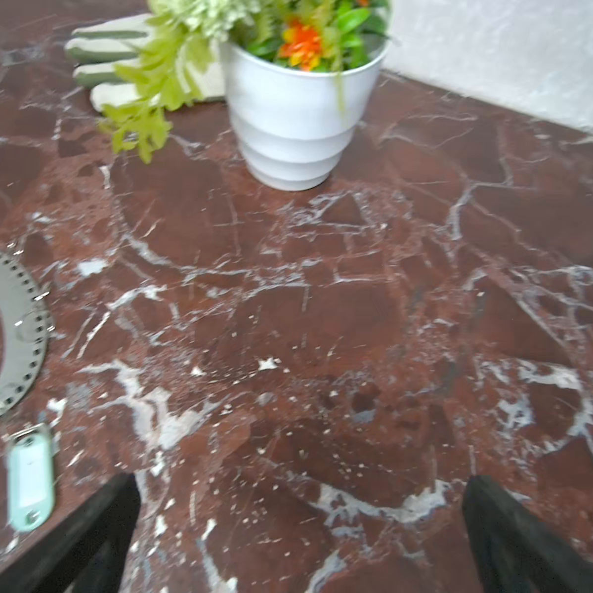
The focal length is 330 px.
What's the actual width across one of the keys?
2.6 cm

